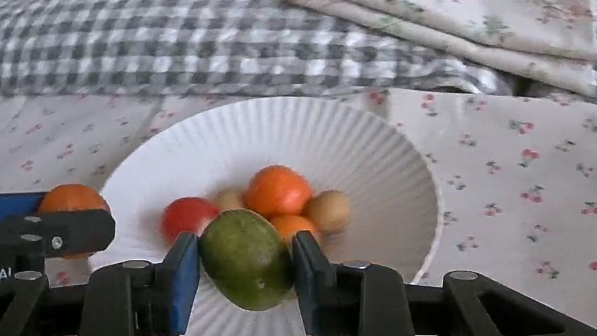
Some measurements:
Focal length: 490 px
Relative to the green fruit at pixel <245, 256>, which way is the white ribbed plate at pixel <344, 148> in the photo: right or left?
Right.
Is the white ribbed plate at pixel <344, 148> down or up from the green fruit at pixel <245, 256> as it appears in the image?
Up.
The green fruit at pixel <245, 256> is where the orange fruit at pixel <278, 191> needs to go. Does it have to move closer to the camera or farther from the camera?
Closer.
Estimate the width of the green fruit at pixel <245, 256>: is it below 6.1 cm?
Yes.
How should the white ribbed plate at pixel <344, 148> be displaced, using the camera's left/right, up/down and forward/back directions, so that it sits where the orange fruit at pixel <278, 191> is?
Left by 4.8 cm / down by 2.4 cm / back by 3.9 cm.
